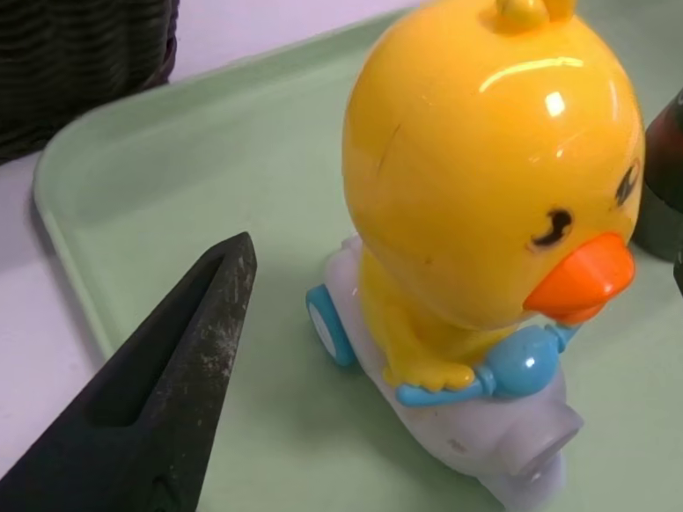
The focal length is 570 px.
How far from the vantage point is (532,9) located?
2.98 inches

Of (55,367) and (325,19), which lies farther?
(325,19)

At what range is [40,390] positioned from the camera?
0.589 feet

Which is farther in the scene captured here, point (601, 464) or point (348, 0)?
point (348, 0)

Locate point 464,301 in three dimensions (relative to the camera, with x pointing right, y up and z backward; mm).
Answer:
(20, -7, -91)

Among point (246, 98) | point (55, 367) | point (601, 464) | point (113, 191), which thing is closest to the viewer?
point (601, 464)

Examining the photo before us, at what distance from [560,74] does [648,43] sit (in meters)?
0.239

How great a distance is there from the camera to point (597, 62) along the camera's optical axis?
0.260 feet

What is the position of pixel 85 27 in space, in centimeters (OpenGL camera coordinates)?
(-7.8, 7.1, -18.9)

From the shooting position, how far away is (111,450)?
73 mm

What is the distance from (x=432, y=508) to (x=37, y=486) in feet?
0.366

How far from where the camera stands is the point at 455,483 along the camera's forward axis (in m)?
0.156

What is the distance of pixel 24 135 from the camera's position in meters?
0.222

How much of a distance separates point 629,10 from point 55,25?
26.1 cm

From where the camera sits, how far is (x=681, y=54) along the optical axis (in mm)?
261

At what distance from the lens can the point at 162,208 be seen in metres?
0.213

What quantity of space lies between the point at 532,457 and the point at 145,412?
83 mm

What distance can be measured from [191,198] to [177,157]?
0.069 ft

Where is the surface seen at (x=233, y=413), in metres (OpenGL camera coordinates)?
(-0.031, -0.046, -0.170)

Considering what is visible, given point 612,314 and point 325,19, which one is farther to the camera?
point 325,19

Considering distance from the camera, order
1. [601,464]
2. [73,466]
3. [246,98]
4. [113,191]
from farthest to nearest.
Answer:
[246,98] > [113,191] > [601,464] > [73,466]

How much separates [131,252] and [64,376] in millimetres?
44

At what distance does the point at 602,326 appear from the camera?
0.594 feet
